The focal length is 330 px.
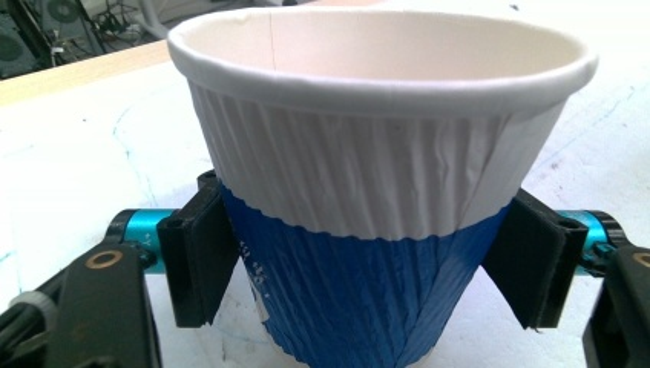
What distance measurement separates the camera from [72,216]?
153 mm

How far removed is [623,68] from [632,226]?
0.531ft

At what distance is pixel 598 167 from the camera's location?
0.590 ft

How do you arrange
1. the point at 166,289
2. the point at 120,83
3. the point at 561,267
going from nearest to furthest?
1. the point at 561,267
2. the point at 166,289
3. the point at 120,83

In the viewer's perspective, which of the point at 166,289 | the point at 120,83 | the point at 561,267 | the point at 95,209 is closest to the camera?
the point at 561,267

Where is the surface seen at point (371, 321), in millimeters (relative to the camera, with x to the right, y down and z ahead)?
(10, 30, 73)

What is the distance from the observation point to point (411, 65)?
0.108 m

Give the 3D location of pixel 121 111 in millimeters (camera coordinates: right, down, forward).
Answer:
(-125, -45, 203)

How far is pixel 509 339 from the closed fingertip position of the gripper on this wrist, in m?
0.081

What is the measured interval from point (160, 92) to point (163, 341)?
6.20 inches

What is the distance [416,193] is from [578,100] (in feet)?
0.772

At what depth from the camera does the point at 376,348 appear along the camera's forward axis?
0.078m

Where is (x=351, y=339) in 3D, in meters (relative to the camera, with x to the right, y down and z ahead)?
(0.006, 0.037, 0.079)

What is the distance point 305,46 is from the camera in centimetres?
10.3

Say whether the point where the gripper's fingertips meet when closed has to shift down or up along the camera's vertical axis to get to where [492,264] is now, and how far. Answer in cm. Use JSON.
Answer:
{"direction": "down", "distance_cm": 2.0}

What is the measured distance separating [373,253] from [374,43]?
0.073m

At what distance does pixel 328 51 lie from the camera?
0.108 m

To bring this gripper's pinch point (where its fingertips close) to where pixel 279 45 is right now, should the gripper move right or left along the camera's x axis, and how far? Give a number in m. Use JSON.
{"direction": "left", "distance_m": 0.023}

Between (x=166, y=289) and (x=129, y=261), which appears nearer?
(x=129, y=261)

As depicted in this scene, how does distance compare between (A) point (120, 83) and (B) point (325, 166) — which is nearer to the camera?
(B) point (325, 166)

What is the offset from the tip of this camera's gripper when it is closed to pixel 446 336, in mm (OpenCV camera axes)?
(35, 54, 11)

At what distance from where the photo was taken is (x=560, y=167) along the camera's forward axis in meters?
0.179

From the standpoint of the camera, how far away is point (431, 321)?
0.078m

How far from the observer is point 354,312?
0.263ft

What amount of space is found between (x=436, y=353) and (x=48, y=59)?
1492 millimetres

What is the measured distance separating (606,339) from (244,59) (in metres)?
0.103
